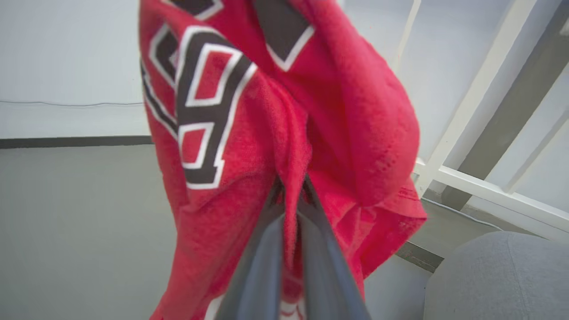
For the log: distance between the surface at (x=452, y=196) and the surface at (x=504, y=134)? Report lengths in meters. Tell me briefly.

Roughly 0.28m in a straight line.

For the log: distance between the surface at (x=453, y=242) and the surface at (x=434, y=110)? Report lengths in meters. Tell me briefly.

Roughly 0.46m in a straight line.

For the log: distance between the surface at (x=495, y=96) and the surface at (x=419, y=46)? Report lengths in meters. Tell me briefly.

Roughly 0.30m in a straight line.

Which one is farther, camera-wise: the surface at (x=495, y=96) or the surface at (x=452, y=196)? Tell me briefly.

My answer is the surface at (x=452, y=196).

Ranking the surface at (x=421, y=285) and the surface at (x=419, y=46) by distance from the camera, which comes out farther? Tell me briefly.

The surface at (x=419, y=46) is the more distant one.

whether the surface at (x=504, y=134) is farther from the viewer than the surface at (x=434, y=110)

no

Find the distance between the surface at (x=453, y=242) and the camera. Report lengths in meters. Tell me briefly.

Around 0.65m.

